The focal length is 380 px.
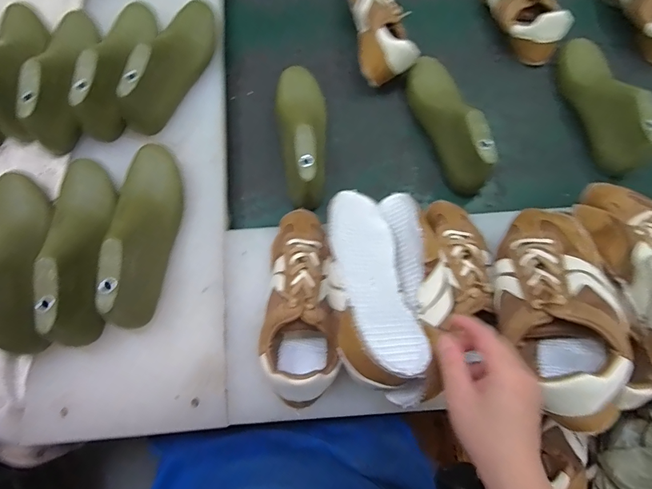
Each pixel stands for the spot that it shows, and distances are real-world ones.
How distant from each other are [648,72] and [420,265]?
671 mm

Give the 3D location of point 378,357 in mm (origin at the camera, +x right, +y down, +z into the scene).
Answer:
(44, 98, 336)

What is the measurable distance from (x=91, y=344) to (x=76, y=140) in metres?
0.30

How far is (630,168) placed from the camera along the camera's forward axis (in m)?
0.59

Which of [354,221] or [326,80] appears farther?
[326,80]

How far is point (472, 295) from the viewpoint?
0.44 meters

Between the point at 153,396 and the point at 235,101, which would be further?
the point at 235,101

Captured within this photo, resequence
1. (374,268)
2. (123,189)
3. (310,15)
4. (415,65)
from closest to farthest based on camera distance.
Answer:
(374,268) < (123,189) < (415,65) < (310,15)

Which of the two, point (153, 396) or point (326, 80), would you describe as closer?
point (153, 396)

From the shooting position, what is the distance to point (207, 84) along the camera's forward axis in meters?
0.58

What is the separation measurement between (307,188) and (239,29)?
37.1 cm

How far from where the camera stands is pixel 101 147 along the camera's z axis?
0.53 meters

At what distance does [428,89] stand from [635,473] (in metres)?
0.66

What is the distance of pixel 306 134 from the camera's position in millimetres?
521

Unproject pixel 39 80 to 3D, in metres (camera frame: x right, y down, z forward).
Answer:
(-0.377, -0.215, 0.467)

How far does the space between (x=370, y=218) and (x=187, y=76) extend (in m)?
0.35

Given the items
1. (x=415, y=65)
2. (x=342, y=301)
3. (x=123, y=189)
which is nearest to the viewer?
(x=342, y=301)

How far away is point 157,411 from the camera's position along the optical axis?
0.43 metres

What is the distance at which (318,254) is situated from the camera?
462mm

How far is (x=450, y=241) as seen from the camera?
47.9 cm

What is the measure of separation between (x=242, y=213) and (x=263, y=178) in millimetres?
76

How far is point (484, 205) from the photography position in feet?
2.00

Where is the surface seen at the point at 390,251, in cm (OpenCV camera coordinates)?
(7.1, 0.8, 44.5)
